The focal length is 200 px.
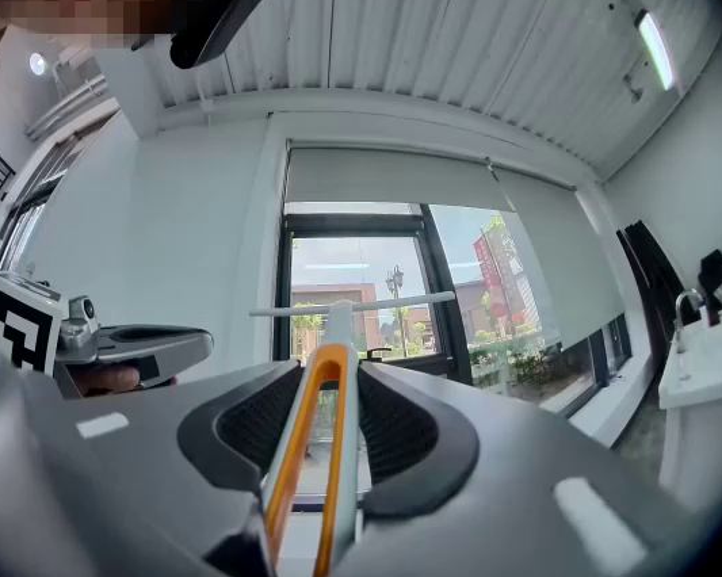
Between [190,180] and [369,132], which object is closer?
[190,180]

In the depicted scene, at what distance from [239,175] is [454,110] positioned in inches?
70.56

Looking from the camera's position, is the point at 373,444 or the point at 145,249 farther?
the point at 145,249

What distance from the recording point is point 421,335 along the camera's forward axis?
1193 mm

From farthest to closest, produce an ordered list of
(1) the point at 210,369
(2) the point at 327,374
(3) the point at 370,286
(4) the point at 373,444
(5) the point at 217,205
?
(3) the point at 370,286 → (5) the point at 217,205 → (1) the point at 210,369 → (2) the point at 327,374 → (4) the point at 373,444

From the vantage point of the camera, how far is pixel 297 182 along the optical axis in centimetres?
117.3

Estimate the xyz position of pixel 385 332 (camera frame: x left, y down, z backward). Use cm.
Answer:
(-13.8, 24.7, -116.0)

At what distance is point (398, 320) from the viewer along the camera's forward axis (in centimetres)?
119.4

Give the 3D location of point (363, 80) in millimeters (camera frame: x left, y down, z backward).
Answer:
(-68, -1524, -1081)

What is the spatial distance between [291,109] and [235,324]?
4.824ft

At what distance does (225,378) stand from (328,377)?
2.24 inches

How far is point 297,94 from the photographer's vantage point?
1.041 m

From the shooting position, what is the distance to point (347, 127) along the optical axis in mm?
1245

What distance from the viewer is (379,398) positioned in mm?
90

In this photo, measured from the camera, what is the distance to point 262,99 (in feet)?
3.209

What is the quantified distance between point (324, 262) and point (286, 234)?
276 millimetres

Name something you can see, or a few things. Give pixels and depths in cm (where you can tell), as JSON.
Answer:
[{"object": "window", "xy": [501, 293]}, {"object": "lowered blind", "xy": [447, 184], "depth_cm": 139.9}]

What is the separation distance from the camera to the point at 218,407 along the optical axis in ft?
0.180
